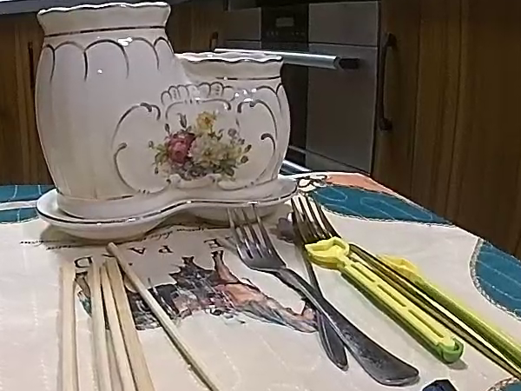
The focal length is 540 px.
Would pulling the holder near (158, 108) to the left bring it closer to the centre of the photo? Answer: No
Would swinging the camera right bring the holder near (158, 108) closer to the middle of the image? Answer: No
